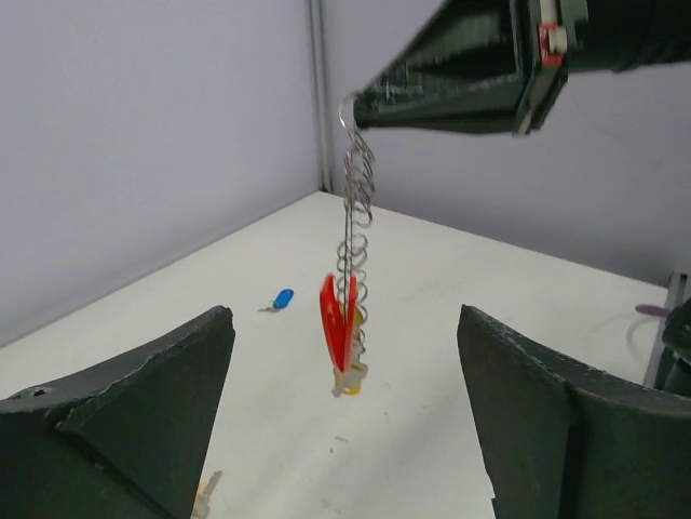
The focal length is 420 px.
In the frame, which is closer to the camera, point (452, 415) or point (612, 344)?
point (452, 415)

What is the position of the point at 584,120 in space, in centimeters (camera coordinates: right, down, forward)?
(36.3, -21.8, 63.8)

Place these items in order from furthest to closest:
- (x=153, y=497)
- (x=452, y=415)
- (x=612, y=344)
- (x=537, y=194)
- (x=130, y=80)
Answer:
(x=537, y=194), (x=130, y=80), (x=612, y=344), (x=452, y=415), (x=153, y=497)

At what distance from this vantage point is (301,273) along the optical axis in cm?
70.8

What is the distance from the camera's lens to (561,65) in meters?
0.18

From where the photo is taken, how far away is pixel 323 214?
2.941ft

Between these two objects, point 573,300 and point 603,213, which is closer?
point 573,300

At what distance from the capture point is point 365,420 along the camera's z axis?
0.46 metres

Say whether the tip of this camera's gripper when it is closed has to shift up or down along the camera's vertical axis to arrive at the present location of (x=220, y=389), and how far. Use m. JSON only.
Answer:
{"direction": "down", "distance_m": 0.022}

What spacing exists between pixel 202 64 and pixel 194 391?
0.74 m

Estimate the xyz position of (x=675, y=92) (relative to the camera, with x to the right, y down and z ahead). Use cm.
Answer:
(43.9, -22.8, 55.8)

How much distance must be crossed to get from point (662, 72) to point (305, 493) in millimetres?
675

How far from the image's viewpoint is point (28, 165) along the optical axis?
57.0cm

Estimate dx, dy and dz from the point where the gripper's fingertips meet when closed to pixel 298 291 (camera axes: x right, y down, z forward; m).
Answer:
(-0.074, 0.025, 0.516)

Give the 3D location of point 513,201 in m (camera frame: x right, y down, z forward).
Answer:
(0.305, -0.113, 0.769)

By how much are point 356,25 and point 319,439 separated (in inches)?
29.54

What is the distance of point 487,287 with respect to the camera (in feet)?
2.13

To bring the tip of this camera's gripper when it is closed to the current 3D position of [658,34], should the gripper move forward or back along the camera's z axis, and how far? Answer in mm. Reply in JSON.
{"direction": "forward", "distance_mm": 38}

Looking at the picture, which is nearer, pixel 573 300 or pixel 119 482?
pixel 119 482

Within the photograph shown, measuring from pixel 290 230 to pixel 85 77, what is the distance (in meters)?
0.41

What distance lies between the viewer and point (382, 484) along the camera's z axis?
394mm

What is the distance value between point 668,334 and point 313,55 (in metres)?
0.81

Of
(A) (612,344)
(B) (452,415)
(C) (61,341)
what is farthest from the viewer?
(C) (61,341)

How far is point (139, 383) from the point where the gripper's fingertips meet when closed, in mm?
78

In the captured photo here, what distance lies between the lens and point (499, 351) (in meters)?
0.11

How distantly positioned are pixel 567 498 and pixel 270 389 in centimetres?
45.6

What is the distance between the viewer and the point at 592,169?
0.66 m
